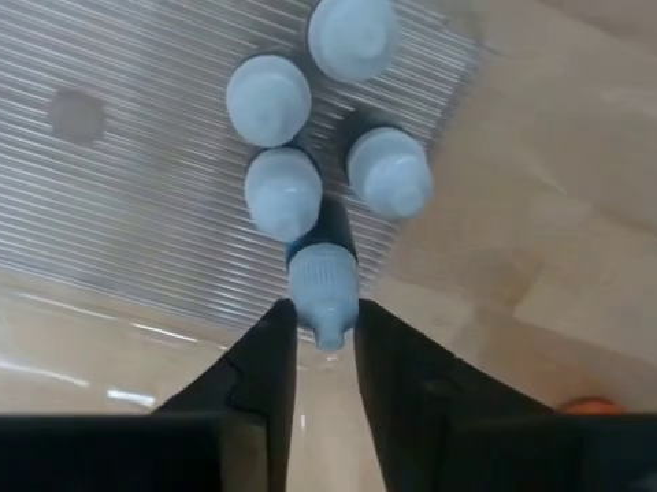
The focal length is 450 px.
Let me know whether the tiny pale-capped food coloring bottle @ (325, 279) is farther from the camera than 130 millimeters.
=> no
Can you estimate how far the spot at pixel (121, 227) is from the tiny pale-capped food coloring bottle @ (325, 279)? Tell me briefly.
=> approx 76 millimeters
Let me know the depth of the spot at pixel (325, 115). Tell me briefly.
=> 124 millimeters or so.
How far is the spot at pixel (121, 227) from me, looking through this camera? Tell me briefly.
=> 138 millimeters from the camera.
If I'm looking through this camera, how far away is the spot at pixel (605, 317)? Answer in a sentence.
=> Its depth is about 169 millimeters.
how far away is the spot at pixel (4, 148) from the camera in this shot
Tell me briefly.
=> About 123 millimeters.
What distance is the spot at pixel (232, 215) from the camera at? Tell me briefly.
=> About 139 millimeters from the camera.
